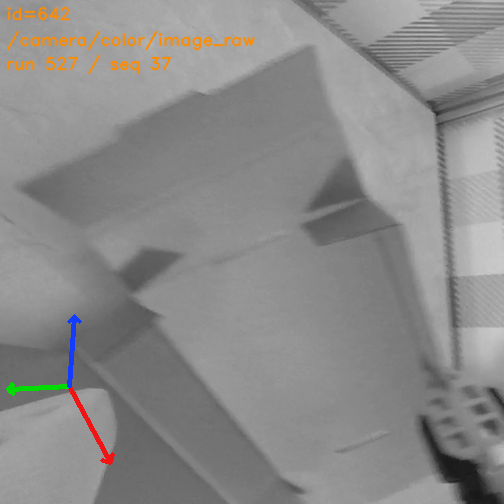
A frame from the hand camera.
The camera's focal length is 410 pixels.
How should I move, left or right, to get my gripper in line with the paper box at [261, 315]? left
